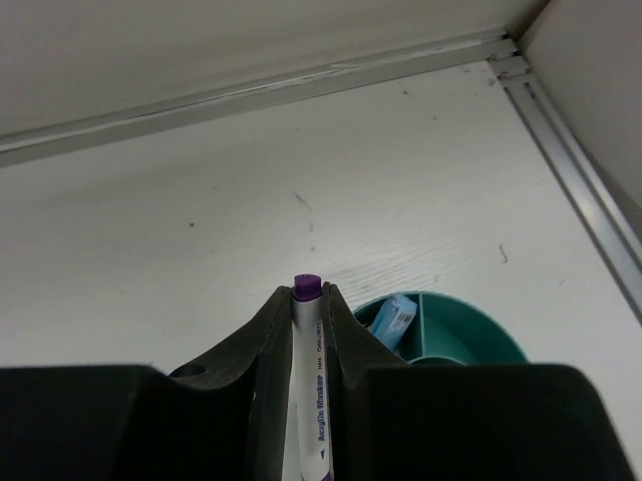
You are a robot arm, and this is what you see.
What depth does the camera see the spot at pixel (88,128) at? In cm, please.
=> 41.6
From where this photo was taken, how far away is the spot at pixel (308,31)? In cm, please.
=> 41.8
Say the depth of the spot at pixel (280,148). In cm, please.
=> 40.9
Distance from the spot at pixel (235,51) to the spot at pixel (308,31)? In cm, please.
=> 8.0
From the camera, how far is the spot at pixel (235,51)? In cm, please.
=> 41.5
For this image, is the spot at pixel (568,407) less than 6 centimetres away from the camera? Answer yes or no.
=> yes
